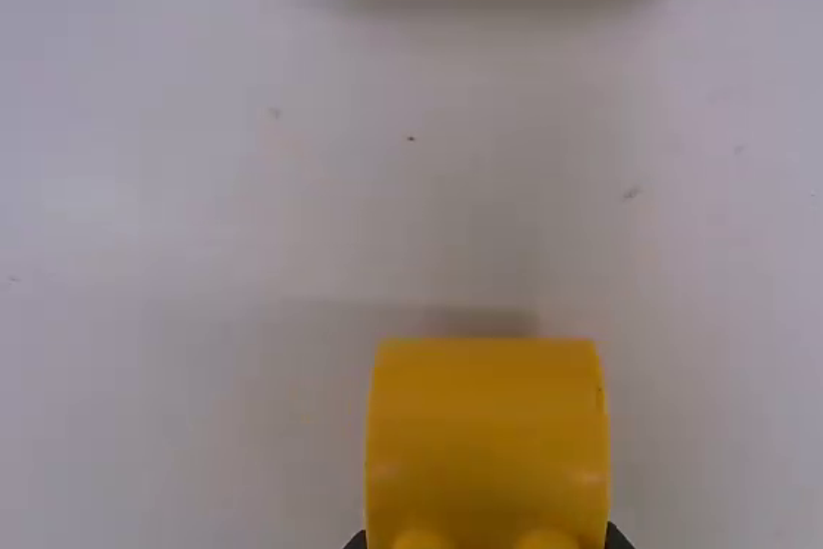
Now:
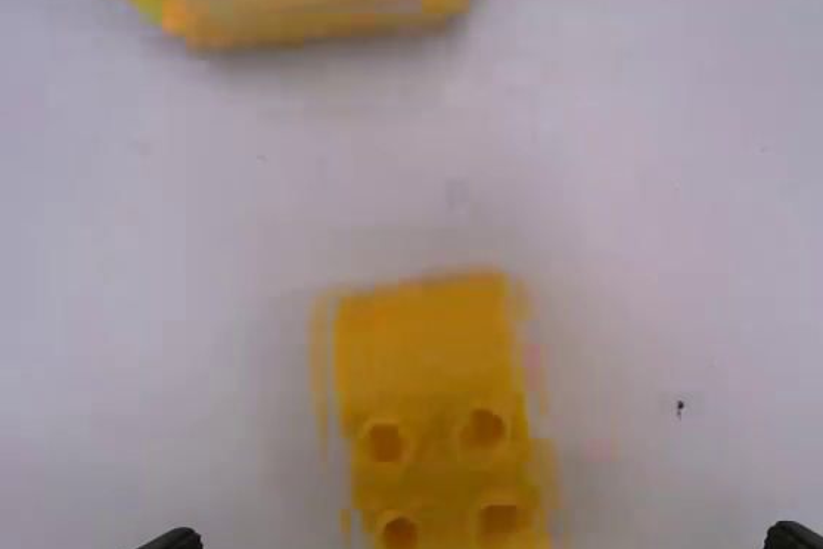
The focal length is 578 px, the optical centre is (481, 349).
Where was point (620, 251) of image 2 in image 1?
[807, 283]
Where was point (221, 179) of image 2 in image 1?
[329, 129]
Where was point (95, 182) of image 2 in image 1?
[177, 114]
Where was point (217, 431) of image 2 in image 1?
[298, 414]
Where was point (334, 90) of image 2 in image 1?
[483, 29]
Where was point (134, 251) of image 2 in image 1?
[220, 204]
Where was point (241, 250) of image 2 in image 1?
[344, 219]
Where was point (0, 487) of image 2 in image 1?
[71, 434]
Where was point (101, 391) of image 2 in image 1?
[175, 354]
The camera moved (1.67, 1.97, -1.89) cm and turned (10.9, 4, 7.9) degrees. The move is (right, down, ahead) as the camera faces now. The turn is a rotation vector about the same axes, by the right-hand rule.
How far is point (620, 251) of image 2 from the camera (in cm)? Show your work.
Same point in image 1: (807, 283)
Lens distortion: small
Without the rotation = (807, 283) rotated by (-10.9, -4, -7.9) degrees = (749, 354)
Shift in x = 749 - 620 = 129 px
Pixels from centre = 749 - 481 = 268 px
Depth = (focal length * move right - pixels from centre * move ahead) / shift = (578 * 1.67 - 268 * (-1.89)) / 129 = (965.26 - (-506.52)) / 129 = 1471.78 / 129 = 11.4 cm
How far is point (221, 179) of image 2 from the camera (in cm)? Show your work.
Same point in image 1: (329, 129)
Lens distortion: small
Without the rotation = (329, 129) rotated by (-10.9, -4, -7.9) degrees = (273, 269)
Shift in y = 269 - 179 = 90 px
Pixels from centre = 269 - 349 = -80 px
Depth = (focal length * move down - pixels from centre * move ahead) / shift = (578 * 1.97 - (-80) * (-1.89)) / 90 = (1138.66 - 151.2) / 90 = 987.46 / 90 = 11.0 cm
